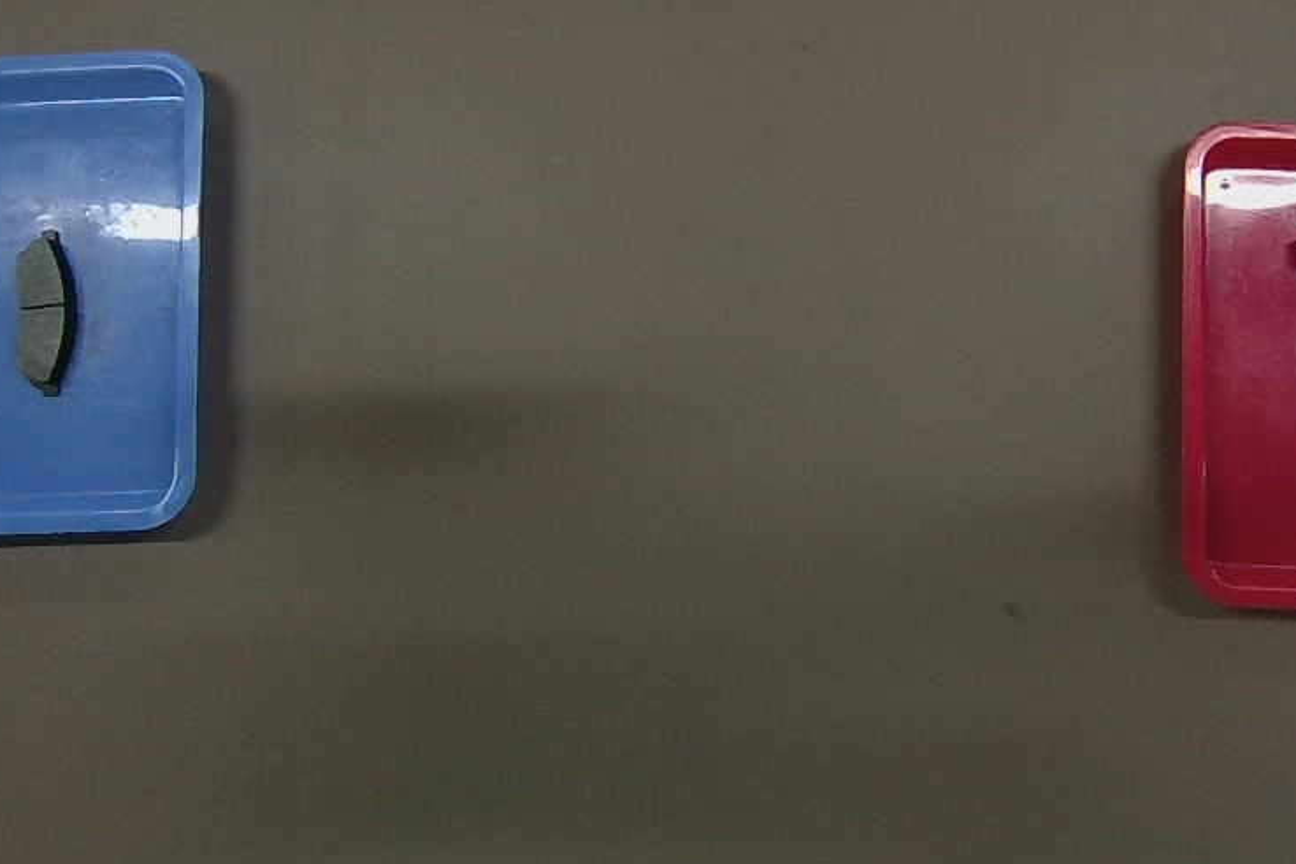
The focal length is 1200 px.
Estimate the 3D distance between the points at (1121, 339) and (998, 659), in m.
0.239
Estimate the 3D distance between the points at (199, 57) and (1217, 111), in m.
0.741
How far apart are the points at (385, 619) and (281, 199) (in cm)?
30.7
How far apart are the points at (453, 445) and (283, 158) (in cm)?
24.3
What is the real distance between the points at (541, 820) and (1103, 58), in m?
0.666
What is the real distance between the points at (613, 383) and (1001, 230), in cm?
29.8
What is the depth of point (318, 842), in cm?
81.4
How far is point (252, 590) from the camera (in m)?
0.830
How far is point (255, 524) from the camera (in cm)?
83.8
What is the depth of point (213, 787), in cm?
81.2
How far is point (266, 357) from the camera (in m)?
0.847
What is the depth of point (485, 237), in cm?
86.6
